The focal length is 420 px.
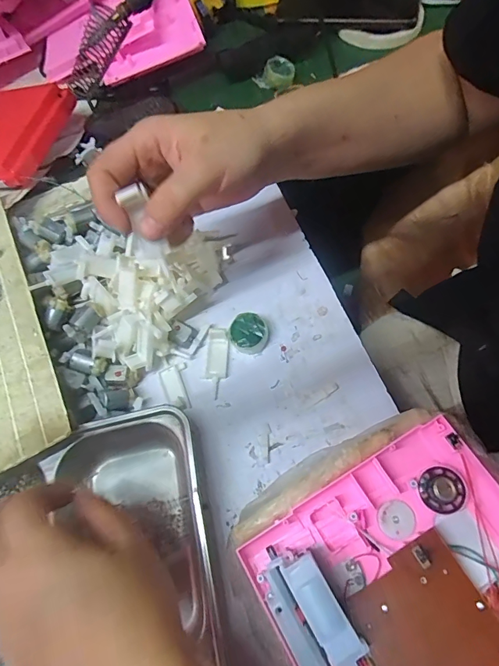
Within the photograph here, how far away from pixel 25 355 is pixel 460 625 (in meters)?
0.35

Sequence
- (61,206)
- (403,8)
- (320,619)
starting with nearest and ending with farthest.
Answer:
(320,619)
(61,206)
(403,8)

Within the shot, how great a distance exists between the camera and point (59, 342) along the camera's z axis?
37.3 centimetres

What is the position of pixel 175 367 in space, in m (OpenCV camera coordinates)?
(-0.064, 0.030, 0.363)

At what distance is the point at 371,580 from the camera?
25.8 cm

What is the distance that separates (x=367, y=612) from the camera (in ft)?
0.81

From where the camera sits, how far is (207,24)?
53.1 cm

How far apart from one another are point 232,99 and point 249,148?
11.03 inches

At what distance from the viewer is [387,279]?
3.229ft

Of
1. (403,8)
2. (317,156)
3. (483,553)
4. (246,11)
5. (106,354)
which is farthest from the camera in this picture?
(246,11)

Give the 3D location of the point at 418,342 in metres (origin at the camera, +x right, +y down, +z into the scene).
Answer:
(0.168, 0.009, 0.414)

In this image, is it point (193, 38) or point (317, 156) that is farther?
point (193, 38)

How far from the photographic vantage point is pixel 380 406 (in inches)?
12.96

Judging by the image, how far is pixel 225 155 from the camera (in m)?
0.25

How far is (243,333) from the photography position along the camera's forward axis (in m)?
0.35

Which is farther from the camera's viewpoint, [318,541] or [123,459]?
[123,459]

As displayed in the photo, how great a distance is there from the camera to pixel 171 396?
356 mm

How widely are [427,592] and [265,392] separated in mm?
172

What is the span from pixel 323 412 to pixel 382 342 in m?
0.14

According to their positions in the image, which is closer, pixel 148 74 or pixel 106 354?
pixel 106 354

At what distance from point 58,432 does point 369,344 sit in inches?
11.88

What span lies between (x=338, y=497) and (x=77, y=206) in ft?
1.23

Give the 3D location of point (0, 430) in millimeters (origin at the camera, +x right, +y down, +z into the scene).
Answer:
(-185, 73, 310)
